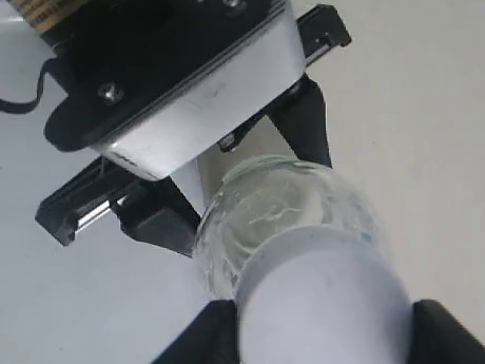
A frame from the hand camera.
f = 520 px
**Question:** Before grasping the cap near (321,322), what lateral and vertical alignment move is needed? Answer in a sentence.
**Answer:** Move 0.1 cm to the left and 1.3 cm up to align with the cap near (321,322).

